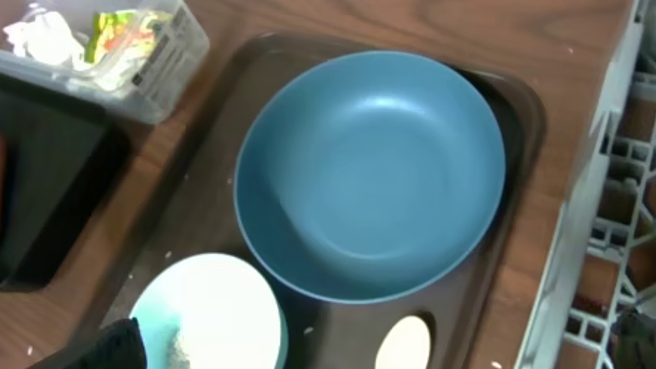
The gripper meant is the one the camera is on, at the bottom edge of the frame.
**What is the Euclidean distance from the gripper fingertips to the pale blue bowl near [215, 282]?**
Approx. 29.3 cm

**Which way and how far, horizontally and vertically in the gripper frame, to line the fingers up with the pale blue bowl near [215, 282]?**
Left 11.8 cm, down 14.6 cm

